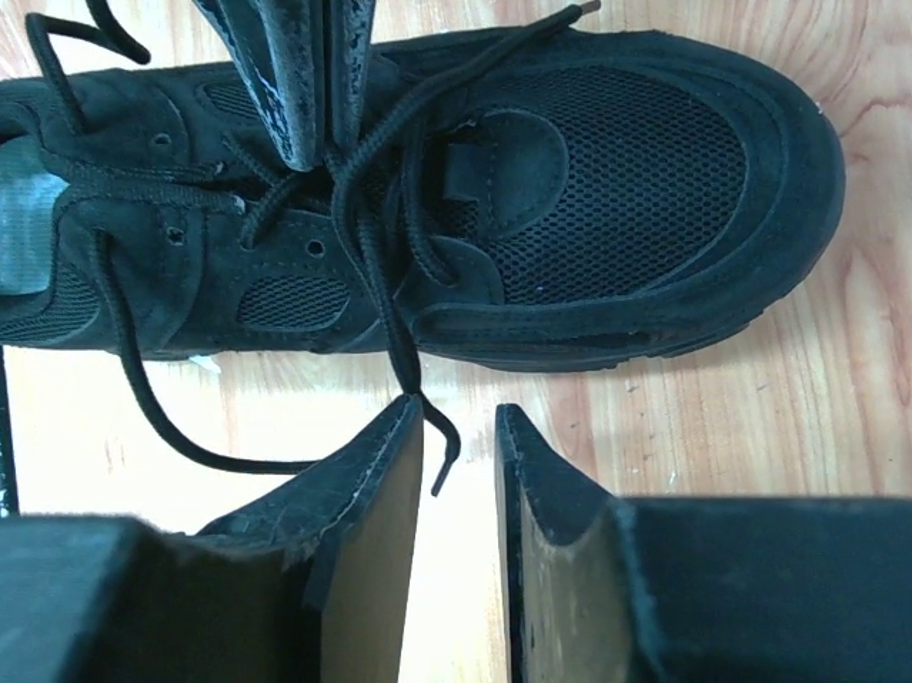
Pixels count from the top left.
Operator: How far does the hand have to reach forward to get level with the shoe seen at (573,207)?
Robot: 1.1 inches.
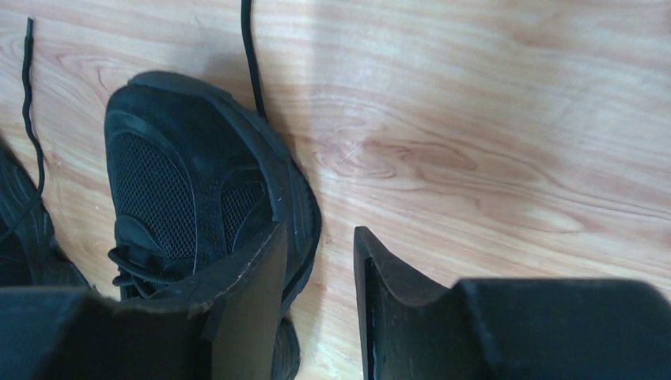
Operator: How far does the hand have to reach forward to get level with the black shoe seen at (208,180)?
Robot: 0.7 inches.
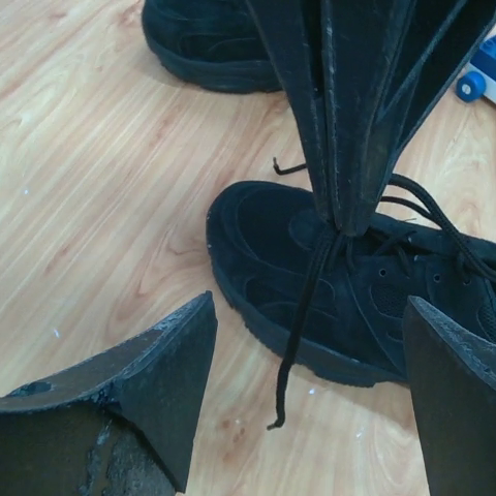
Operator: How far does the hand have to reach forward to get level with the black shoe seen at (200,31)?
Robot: 12.1 inches.
